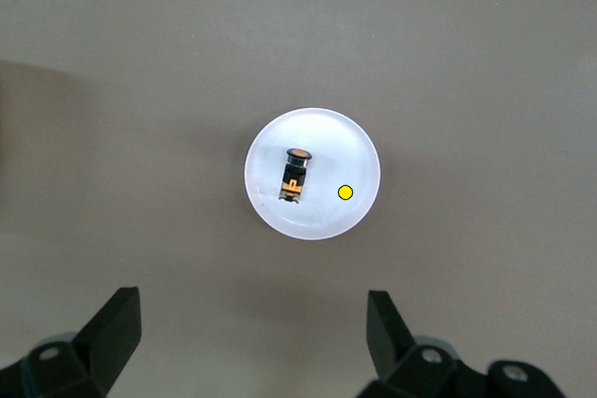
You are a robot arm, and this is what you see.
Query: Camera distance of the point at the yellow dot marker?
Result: ~547 millimetres
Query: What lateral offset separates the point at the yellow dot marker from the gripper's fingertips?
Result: Right 102 millimetres
